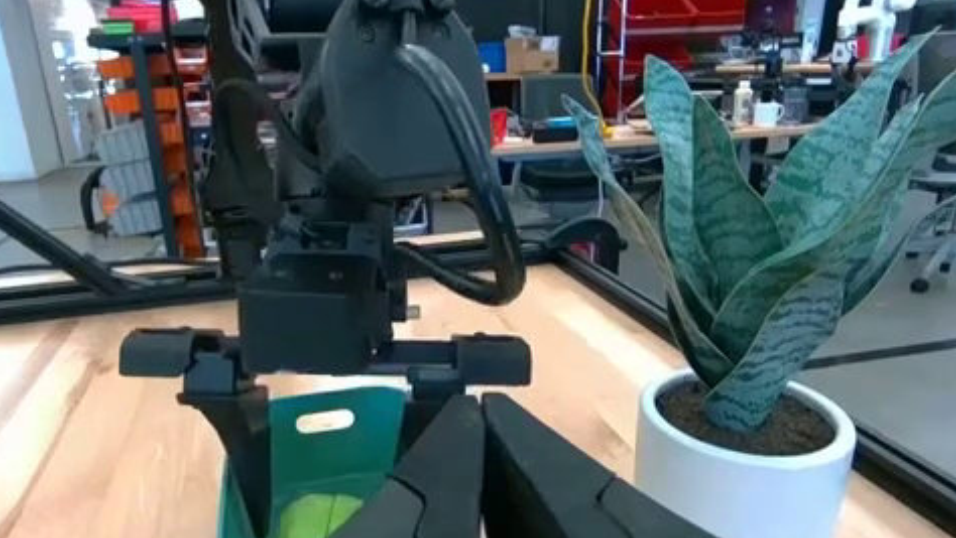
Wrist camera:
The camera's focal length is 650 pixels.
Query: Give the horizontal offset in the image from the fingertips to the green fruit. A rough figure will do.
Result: Left 6 centimetres
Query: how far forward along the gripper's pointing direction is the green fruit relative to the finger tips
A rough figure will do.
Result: About 16 centimetres
